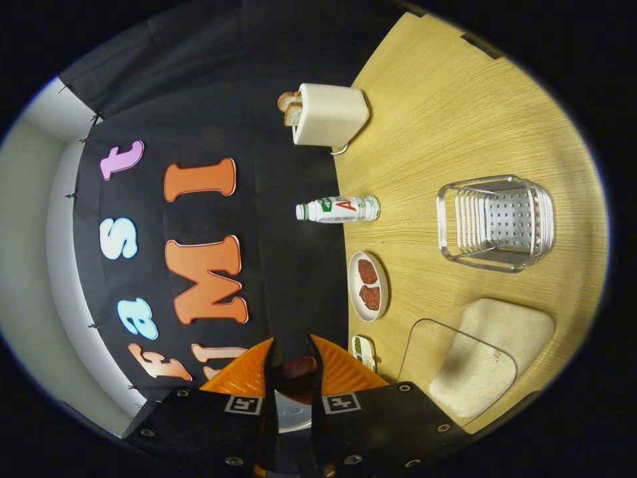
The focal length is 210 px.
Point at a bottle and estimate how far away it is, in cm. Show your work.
Position in the image: (336, 208)
Edge pixels: (295, 210), (379, 208)
Apparent size = √((379 - 295)² + (210 - 208)²) = 84 px
Real size ≈ 17.5 cm
Depth = focal length × real size / apparent size = 210 × 17.5 / 84 = 43.8 cm
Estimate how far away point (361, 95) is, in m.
0.333
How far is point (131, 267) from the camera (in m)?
0.735
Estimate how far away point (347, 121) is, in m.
0.360
